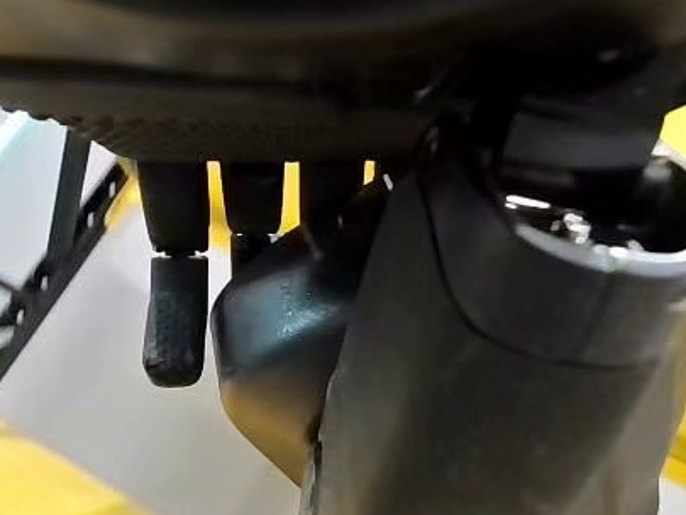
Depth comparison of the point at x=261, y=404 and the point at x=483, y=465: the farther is the point at x=261, y=404.
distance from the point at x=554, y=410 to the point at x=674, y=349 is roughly 1.7 cm
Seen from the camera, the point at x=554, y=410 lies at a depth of 6.8 cm.
